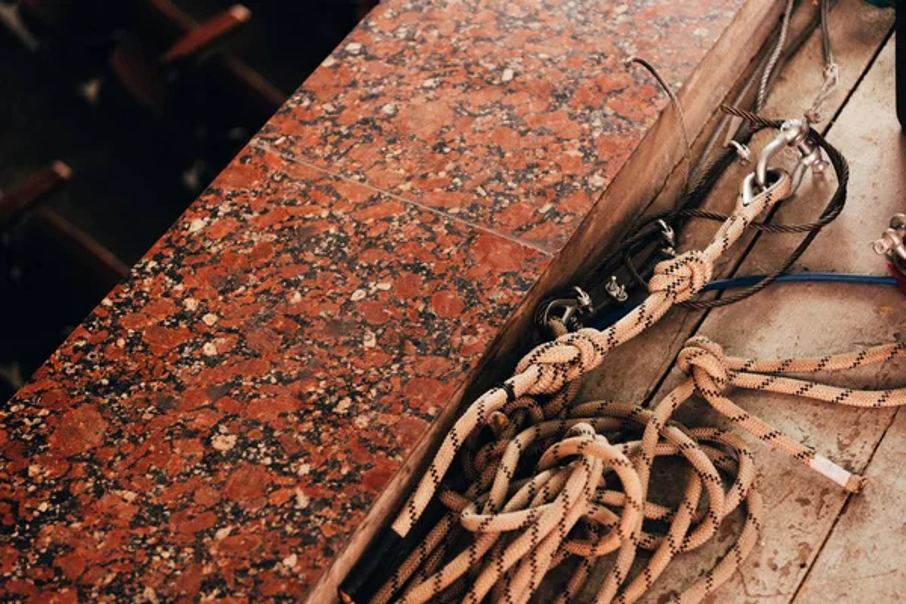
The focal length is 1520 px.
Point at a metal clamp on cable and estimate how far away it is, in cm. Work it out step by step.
Position in the image: (791, 141)
Edges: (755, 178), (811, 139)
Span in pixels = √((811 − 755)² + (178 − 139)²) = 68 px
True span ≈ 8.0 cm
Depth = focal length × true span ÷ span in pixels = 1520 × 8.0 ÷ 68 = 178.8 cm
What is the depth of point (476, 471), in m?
1.651
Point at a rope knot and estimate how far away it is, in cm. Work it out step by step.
Position in the image: (562, 361)
Edges: (526, 391), (595, 343)
Span in pixels = √((595 − 526)² + (391 − 343)²) = 84 px
True span ≈ 9.0 cm
Depth = focal length × true span ÷ span in pixels = 1520 × 9.0 ÷ 84 = 162.9 cm
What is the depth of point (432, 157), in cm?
177.3
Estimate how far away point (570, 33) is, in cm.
186.6
